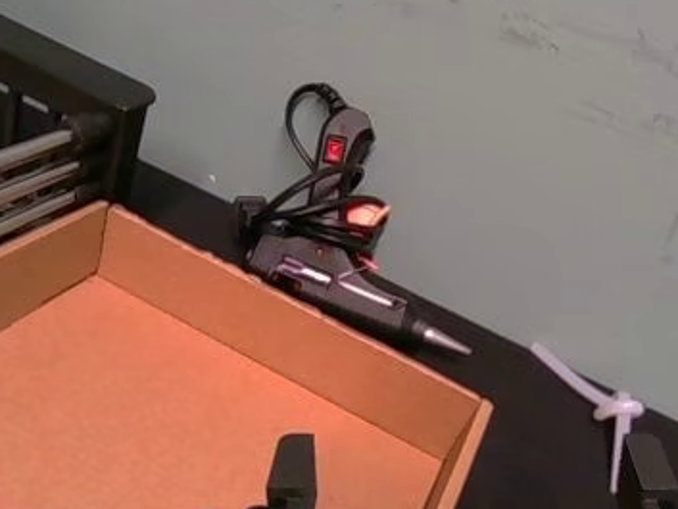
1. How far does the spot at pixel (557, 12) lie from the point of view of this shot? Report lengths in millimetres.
Its depth is about 353 millimetres.
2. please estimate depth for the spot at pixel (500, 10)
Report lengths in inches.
About 14.4 inches.
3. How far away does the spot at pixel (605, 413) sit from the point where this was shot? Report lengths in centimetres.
Roughly 38.2 centimetres from the viewpoint.
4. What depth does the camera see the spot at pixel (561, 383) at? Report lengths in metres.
About 0.412 metres.
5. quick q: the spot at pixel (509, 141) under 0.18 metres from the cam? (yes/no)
No.
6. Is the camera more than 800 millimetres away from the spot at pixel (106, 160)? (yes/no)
No.
